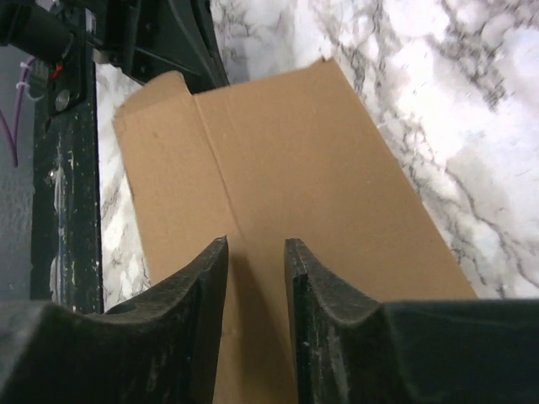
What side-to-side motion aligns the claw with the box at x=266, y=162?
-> right by 0.5 cm
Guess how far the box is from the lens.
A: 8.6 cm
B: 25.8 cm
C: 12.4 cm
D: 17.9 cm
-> D
